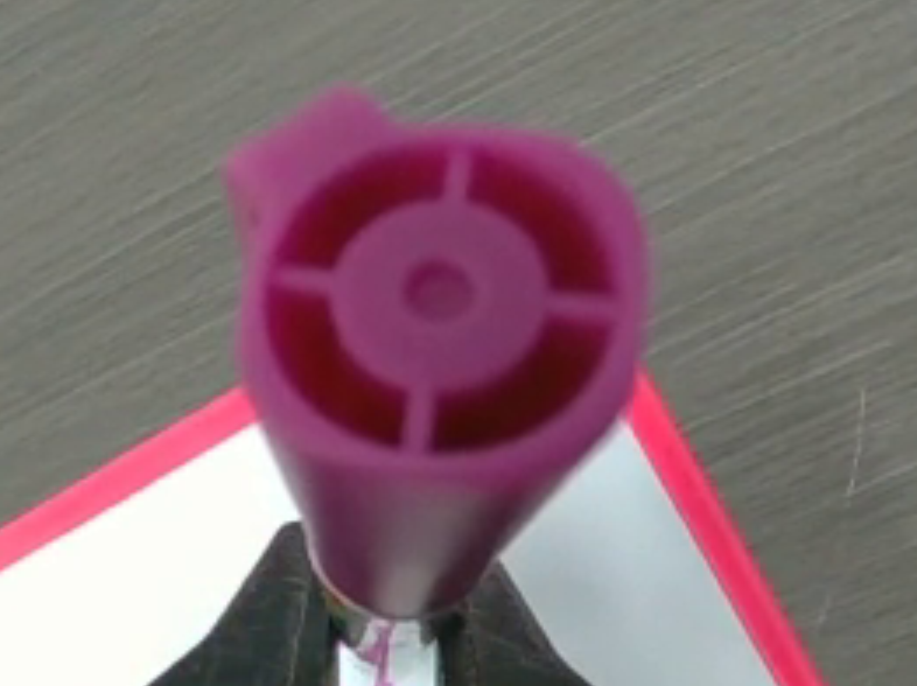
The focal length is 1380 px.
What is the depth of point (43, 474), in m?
0.444
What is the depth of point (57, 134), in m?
0.492
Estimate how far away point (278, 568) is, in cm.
13.1
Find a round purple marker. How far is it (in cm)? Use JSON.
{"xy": [446, 295], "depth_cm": 5.6}
